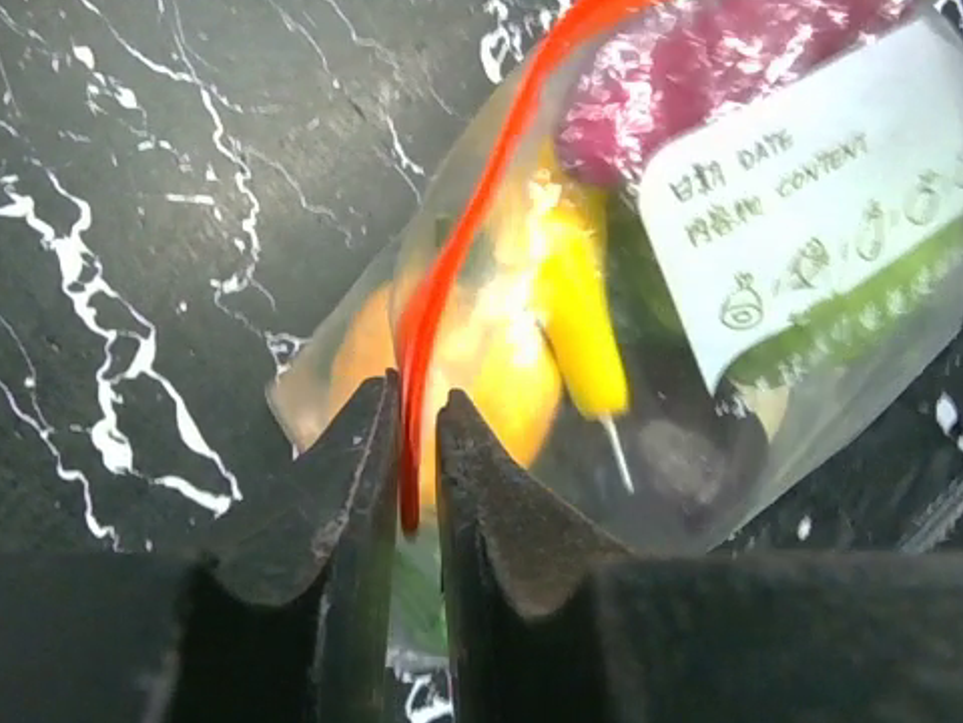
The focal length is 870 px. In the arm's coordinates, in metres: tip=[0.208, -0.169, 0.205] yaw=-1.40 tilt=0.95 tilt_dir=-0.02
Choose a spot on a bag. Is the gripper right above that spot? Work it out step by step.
Bag: at (681, 270)
Going straight down, the gripper lands at: (303, 363)
Offset right in the picture ~ 0.067 m
Offset up in the picture ~ 0.025 m
Picture right, in the arm's axes = (cos(yaw), sin(yaw)) = (cos(-1.40), sin(-1.40)) = (0.170, -0.985)
Picture up, in the arm's axes = (-sin(yaw), cos(yaw)) = (0.985, 0.170)
Move = offset right * picture right + offset up * picture up = 0.067 * (0.170, -0.985) + 0.025 * (0.985, 0.170) = (0.036, -0.062) m
New position = tip + move = (0.208, -0.169) + (0.036, -0.062) = (0.244, -0.231) m
Distance to move = sqrt(0.036**2 + (-0.062)**2) = 0.072 m
Lined up (within 0.02 m)? 0.072 >= 0.02, so no
